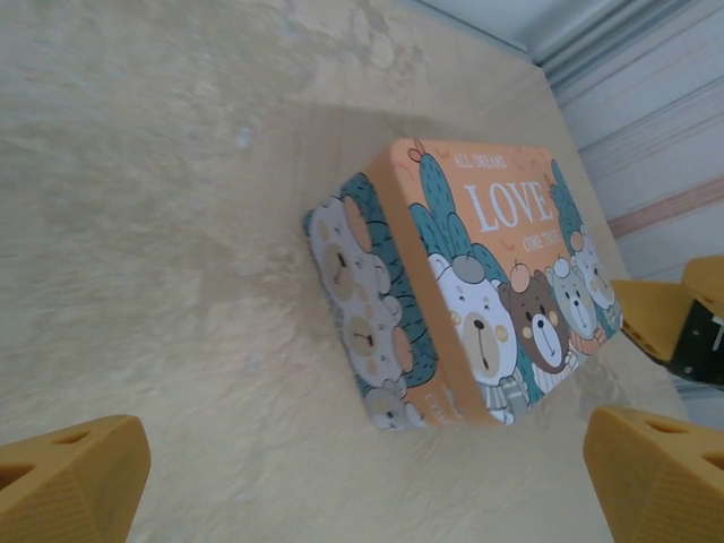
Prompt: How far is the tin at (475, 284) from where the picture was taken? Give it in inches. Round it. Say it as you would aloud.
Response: eight inches

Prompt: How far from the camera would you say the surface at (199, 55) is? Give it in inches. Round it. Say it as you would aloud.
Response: nine inches

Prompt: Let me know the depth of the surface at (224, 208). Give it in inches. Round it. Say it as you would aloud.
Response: eight inches

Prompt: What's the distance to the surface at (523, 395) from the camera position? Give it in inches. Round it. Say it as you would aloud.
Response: seven inches

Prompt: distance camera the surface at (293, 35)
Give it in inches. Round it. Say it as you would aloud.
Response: eleven inches

